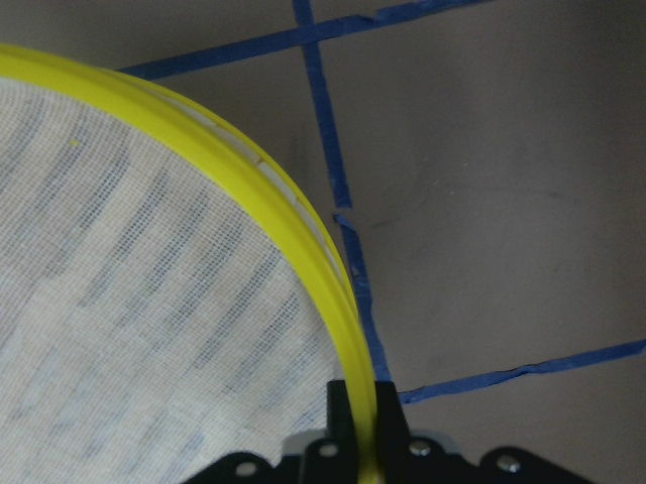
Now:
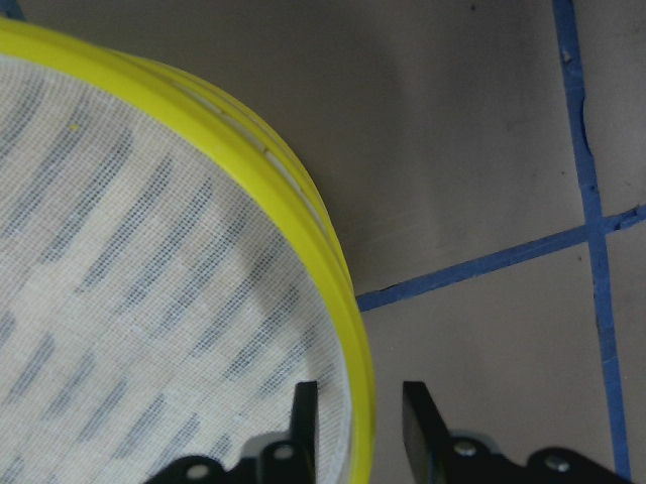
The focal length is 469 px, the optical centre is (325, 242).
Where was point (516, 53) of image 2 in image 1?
hidden
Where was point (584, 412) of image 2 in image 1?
out of view
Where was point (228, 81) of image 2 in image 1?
hidden
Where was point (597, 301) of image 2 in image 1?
hidden
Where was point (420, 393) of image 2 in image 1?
on the gripper
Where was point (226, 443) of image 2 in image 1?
out of view
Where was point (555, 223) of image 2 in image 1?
hidden
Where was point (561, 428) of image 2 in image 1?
out of view
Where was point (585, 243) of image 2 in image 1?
hidden
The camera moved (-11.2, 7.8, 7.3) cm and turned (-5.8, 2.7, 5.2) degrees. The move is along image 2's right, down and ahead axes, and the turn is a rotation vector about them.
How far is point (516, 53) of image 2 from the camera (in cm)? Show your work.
Same point in image 1: hidden, so can't triangulate
Depth ~ 22.5 cm
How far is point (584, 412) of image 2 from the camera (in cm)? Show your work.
Same point in image 1: out of view, so can't triangulate
Depth ~ 28.8 cm
